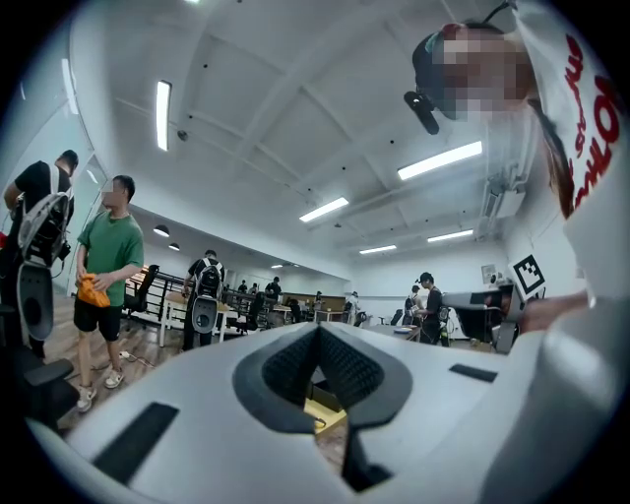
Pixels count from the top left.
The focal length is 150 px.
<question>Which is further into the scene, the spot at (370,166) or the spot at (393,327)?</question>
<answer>spot at (370,166)</answer>
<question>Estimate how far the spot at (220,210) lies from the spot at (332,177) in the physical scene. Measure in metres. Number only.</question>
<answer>2.75</answer>
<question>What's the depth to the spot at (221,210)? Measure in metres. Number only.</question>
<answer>3.18</answer>
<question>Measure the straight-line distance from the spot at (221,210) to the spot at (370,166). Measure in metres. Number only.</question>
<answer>3.49</answer>
